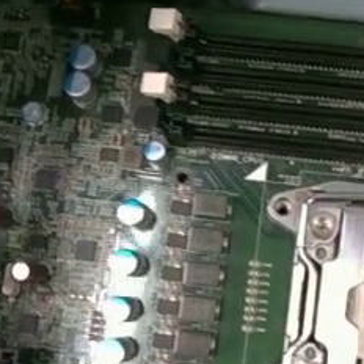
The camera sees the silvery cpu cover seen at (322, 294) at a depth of 0.177 metres.
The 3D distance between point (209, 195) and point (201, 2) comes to 0.065 metres.
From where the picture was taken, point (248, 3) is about 0.203 metres away.
